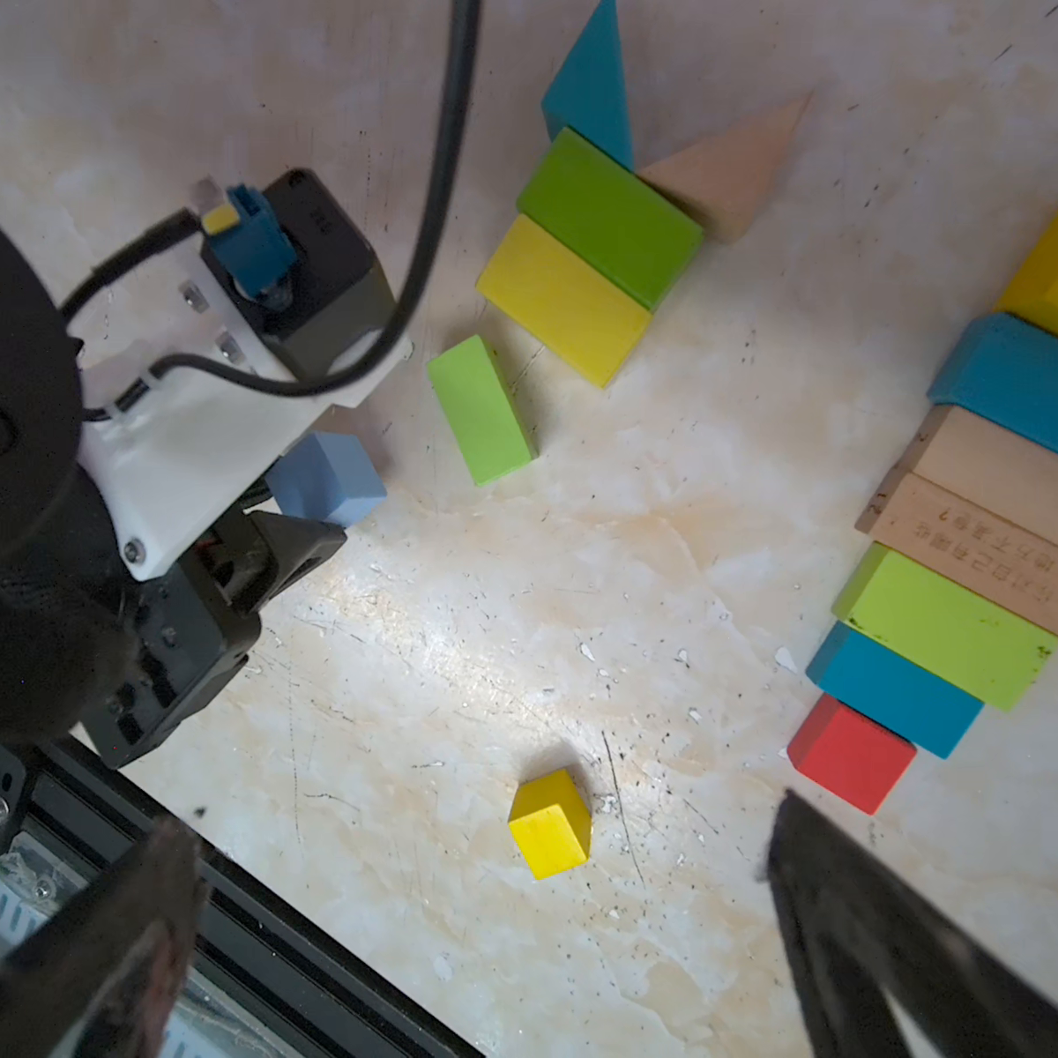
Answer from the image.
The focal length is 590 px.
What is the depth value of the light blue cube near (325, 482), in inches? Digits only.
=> 9.3
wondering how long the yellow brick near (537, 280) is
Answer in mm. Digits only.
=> 59
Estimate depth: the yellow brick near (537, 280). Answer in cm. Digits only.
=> 21.5
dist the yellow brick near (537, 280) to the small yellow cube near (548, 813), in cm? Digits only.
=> 19.4
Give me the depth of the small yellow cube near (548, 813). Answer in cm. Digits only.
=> 24.0
